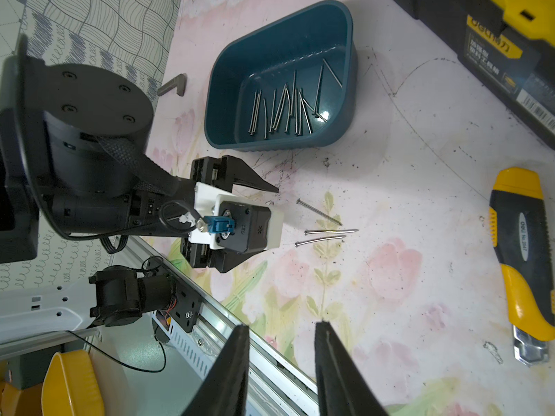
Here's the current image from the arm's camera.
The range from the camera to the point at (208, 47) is 52 centimetres.
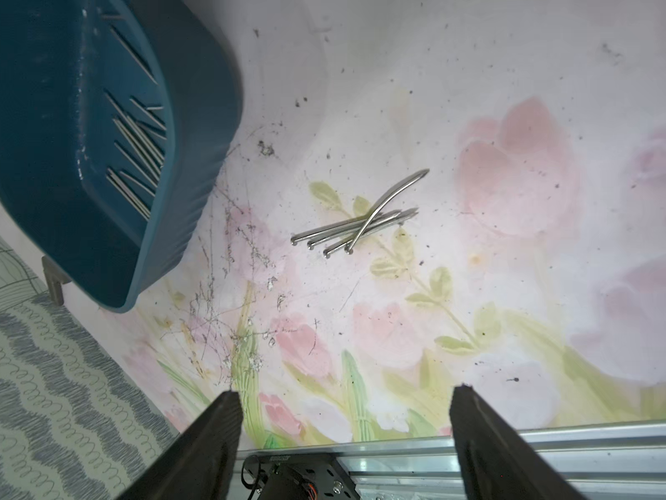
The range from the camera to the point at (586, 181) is 13 centimetres.
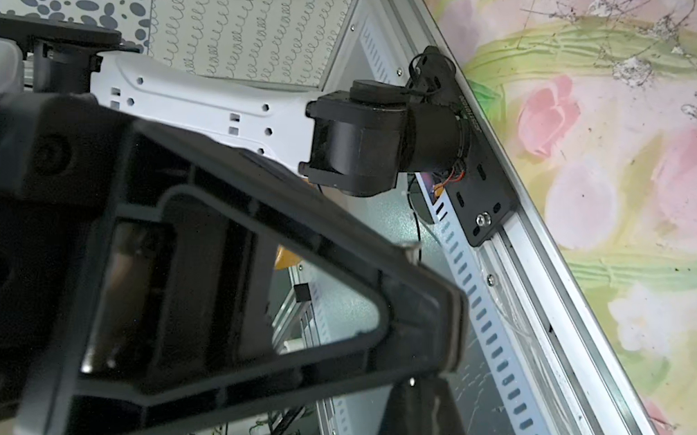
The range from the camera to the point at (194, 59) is 69 centimetres.
